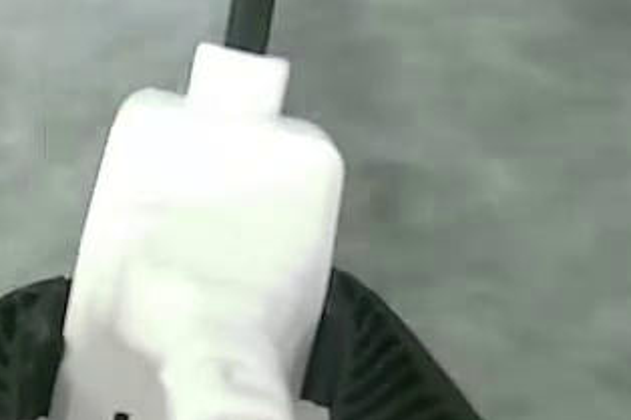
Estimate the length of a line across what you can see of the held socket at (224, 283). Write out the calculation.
Physical size ≈ 3.2 cm
Endpoints: (78, 256), (323, 302)
Apparent size = √((323 − 78)² + (302 − 256)²) = 249 px
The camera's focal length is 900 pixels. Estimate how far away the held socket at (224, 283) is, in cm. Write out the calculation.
Distance = focal length × physical size / apparent size = 900 × 3.2 / 249 = 11.6 cm
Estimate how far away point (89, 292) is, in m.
0.115
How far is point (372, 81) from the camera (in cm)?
13.9
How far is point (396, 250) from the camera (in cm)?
14.5
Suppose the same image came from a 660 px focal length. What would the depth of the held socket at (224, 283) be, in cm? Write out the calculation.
Distance = focal length × physical size / apparent size = 660 × 3.2 / 249 = 8.5 cm
